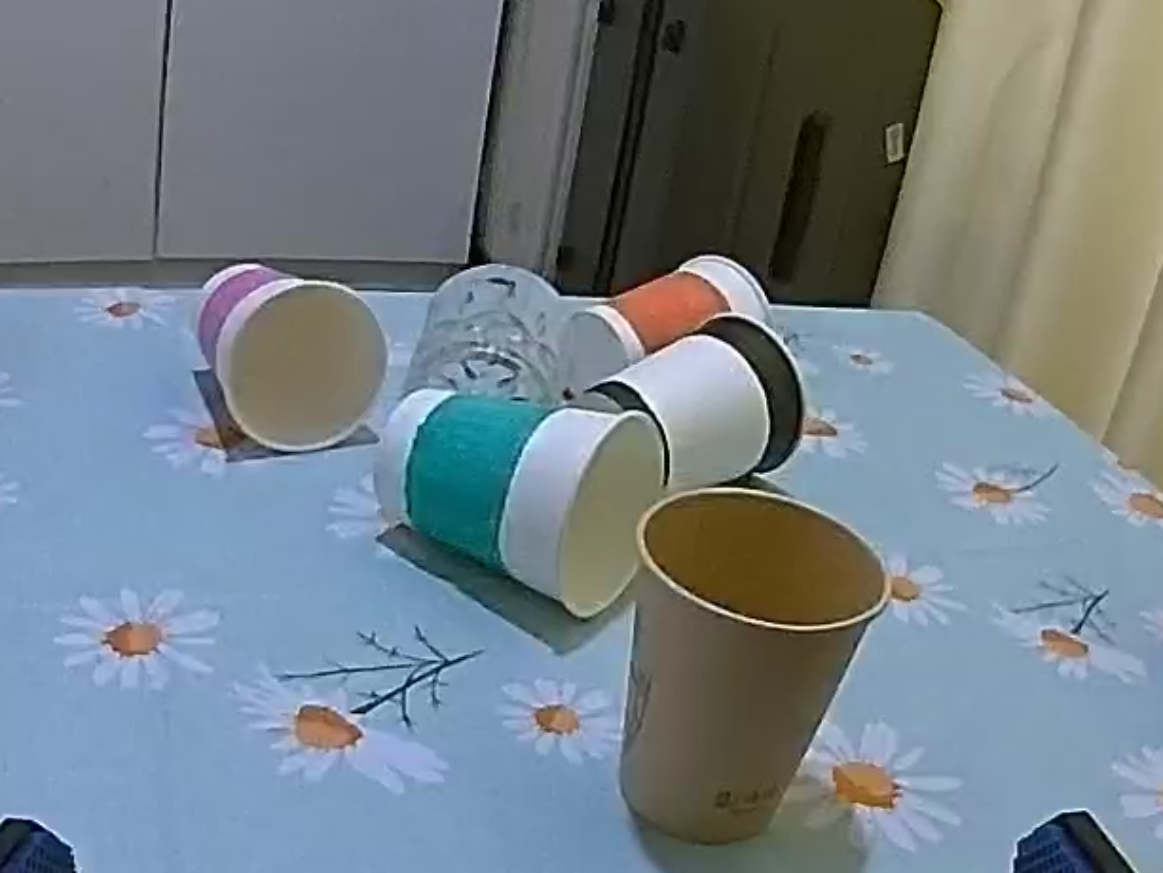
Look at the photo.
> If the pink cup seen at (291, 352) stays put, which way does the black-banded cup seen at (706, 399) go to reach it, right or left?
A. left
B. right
A. left
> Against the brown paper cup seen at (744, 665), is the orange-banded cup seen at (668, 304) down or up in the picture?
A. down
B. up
B. up
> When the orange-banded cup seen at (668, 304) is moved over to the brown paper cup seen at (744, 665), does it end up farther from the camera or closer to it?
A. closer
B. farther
A. closer
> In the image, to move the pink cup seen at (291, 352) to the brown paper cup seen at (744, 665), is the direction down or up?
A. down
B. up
A. down
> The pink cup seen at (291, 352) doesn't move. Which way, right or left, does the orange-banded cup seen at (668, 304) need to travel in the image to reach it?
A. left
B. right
A. left
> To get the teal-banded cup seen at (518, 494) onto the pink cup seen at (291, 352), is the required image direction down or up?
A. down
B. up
B. up
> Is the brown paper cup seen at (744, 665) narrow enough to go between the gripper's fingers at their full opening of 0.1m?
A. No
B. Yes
B. Yes
